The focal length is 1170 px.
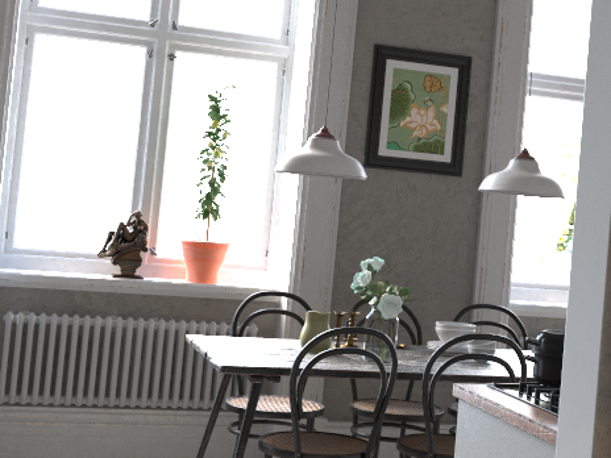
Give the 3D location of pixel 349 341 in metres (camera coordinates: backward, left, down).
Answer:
(-5.06, -0.19, 0.48)

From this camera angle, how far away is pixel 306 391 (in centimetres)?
572

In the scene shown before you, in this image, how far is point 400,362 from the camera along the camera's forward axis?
4731mm

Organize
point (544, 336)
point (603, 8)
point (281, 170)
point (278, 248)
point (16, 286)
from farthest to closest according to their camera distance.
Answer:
point (278, 248) → point (16, 286) → point (281, 170) → point (544, 336) → point (603, 8)

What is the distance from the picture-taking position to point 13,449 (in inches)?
223

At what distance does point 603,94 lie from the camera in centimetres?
247

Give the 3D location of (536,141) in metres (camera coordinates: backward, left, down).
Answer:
(-10.23, -2.06, -0.78)

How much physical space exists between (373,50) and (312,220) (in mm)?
897

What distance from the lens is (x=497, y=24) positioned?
588 centimetres

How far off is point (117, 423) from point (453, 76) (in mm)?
2349

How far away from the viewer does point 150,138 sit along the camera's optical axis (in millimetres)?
5903

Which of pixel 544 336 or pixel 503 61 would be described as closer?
pixel 544 336

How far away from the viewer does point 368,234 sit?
5.79 m

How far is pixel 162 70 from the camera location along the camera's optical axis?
5905mm

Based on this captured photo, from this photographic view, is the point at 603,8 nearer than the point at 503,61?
Yes

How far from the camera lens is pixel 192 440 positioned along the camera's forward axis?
5844mm

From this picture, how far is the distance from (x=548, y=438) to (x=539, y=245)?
7722 millimetres

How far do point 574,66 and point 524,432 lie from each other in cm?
791

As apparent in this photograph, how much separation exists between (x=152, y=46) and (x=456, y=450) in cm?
325

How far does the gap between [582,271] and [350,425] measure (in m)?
3.39

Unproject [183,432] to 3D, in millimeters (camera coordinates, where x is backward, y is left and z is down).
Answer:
(-5824, 580, 980)

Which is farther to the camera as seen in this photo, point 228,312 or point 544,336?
point 228,312

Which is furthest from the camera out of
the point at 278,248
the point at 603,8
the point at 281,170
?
the point at 278,248
